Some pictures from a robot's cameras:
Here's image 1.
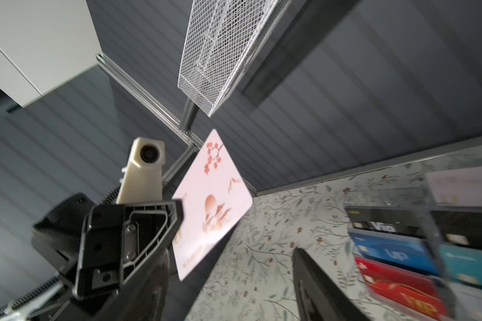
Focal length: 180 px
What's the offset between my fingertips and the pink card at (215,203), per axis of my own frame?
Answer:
Approximately 0.3 inches left, 0.7 inches up and 0.8 inches forward.
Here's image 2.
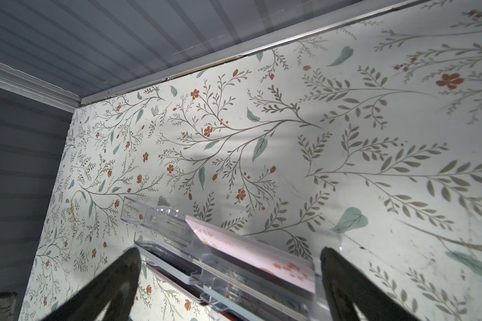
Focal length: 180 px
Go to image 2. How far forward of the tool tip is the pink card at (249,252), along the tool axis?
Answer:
0.5 inches or so.
